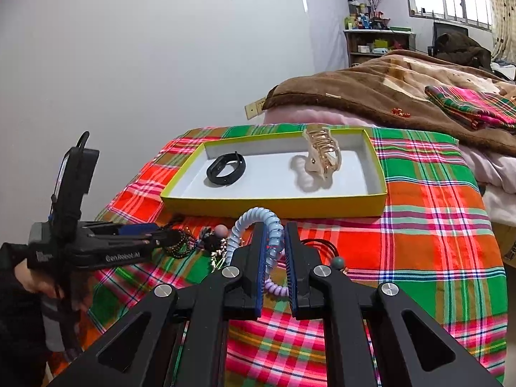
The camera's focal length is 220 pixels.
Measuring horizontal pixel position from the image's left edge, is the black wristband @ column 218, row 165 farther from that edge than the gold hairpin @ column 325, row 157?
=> no
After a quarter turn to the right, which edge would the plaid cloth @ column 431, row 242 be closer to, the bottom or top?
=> bottom
